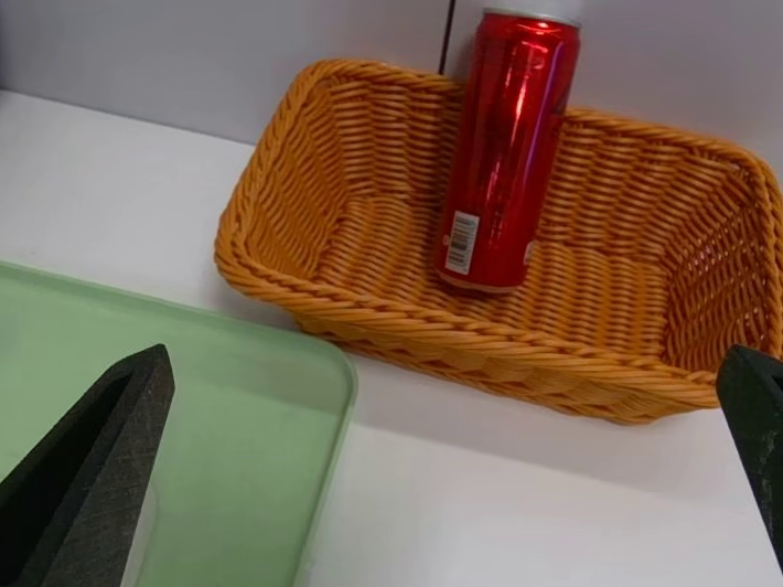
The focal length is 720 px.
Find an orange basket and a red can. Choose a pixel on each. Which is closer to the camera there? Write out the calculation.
Orange basket: at (656, 287), depth ≈ 47.0 cm
Red can: at (529, 42), depth ≈ 37.0 cm
Depths: 37.0 < 47.0
Closer to the camera: red can
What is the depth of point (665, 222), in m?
0.46
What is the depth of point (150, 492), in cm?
37.8
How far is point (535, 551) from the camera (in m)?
0.38
